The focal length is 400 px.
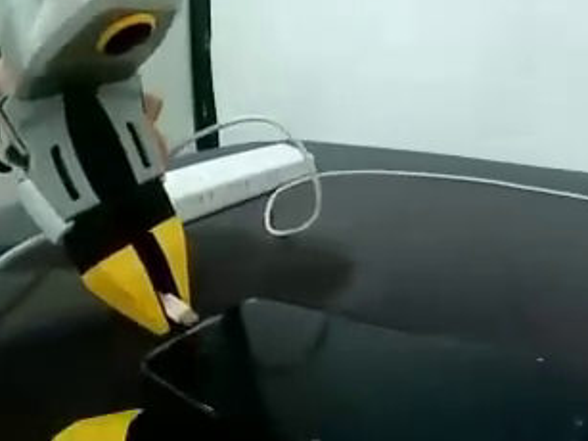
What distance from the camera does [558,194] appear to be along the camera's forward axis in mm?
327

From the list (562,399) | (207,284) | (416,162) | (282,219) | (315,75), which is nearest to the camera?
(562,399)

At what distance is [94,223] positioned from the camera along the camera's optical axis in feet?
0.55

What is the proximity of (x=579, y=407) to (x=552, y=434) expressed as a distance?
0.044 ft

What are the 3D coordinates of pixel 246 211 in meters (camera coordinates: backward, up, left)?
(-0.372, 0.008, 0.044)

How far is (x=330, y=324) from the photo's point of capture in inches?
5.52

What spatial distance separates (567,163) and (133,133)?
0.50 meters

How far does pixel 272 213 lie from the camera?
35.3 centimetres

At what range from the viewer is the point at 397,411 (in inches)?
3.68

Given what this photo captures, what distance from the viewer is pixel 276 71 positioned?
32.39 inches

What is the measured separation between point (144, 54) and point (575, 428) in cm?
22.3

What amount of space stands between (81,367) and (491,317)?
0.622 feet

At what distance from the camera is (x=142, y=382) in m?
0.12

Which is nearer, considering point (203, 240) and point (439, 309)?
point (439, 309)

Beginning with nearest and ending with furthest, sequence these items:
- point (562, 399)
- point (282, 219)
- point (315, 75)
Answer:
1. point (562, 399)
2. point (282, 219)
3. point (315, 75)

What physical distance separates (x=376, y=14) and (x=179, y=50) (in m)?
0.60

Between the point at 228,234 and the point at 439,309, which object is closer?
the point at 439,309

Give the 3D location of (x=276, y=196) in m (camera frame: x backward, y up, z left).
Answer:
(-0.413, 0.024, 0.018)

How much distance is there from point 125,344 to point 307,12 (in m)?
0.71

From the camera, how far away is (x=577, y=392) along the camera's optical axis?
82 mm

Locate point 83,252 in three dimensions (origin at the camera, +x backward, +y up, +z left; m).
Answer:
(-0.162, -0.013, 0.094)

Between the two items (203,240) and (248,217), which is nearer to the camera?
(203,240)

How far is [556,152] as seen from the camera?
0.45 m
